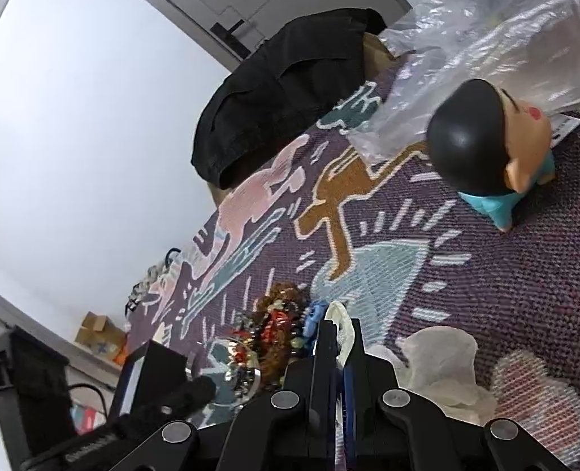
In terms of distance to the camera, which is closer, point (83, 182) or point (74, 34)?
point (74, 34)

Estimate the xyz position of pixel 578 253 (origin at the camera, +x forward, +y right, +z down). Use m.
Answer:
(0.134, 0.148, 0.009)

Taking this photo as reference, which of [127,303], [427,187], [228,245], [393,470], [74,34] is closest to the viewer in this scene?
[393,470]

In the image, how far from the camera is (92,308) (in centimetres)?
243.2

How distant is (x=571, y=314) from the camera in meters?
0.123

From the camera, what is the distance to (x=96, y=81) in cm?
154.4

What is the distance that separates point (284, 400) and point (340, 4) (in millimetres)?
1791

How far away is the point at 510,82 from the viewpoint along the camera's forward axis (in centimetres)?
15.8

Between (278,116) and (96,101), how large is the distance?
58.15 inches

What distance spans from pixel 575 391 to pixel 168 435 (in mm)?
158

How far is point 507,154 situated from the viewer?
135mm

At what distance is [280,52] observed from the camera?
65.7 cm

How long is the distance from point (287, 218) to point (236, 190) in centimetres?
17.9

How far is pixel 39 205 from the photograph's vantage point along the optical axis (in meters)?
1.902

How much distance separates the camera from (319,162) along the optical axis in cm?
46.4

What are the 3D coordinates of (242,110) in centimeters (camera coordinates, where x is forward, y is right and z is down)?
(71.1, -10.7, -26.6)

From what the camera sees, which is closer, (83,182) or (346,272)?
(346,272)

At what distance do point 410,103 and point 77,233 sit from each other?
2.387 metres

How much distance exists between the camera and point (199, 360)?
0.400 metres

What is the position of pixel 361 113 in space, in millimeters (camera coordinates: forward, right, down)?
(452, 95, -168)

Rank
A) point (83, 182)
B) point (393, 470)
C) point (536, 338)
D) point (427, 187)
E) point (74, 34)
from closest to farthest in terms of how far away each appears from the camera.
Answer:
point (393, 470), point (536, 338), point (427, 187), point (74, 34), point (83, 182)

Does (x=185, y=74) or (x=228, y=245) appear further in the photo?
(x=185, y=74)

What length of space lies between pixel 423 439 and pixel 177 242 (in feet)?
7.268
